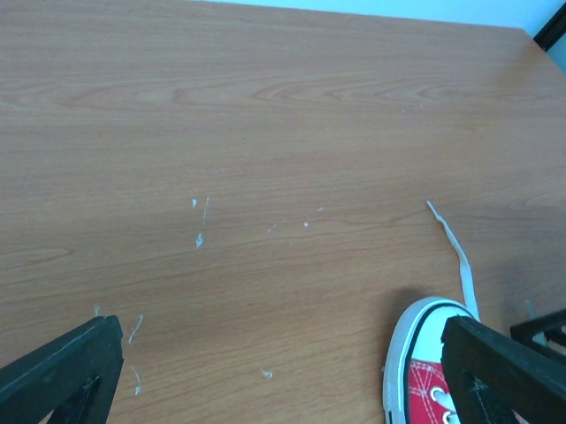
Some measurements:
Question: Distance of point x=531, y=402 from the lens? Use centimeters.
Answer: 6.2cm

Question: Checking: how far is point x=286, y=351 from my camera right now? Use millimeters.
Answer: 268mm

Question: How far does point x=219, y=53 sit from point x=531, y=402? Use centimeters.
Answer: 46.4cm

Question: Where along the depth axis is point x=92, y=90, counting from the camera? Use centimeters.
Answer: 36.4cm

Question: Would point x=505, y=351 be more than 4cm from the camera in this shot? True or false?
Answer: true

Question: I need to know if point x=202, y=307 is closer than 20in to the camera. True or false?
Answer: true

